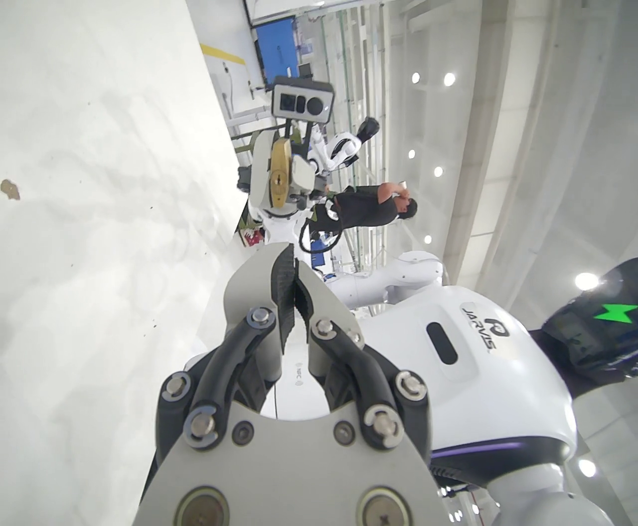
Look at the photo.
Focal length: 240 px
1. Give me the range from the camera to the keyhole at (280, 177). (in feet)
0.6
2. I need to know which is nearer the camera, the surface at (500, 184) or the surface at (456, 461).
surface at (456, 461)
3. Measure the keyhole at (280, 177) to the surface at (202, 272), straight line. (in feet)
0.9
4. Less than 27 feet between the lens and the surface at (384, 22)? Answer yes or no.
yes
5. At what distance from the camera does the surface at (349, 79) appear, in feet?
15.5
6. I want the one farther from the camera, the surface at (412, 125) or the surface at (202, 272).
surface at (412, 125)
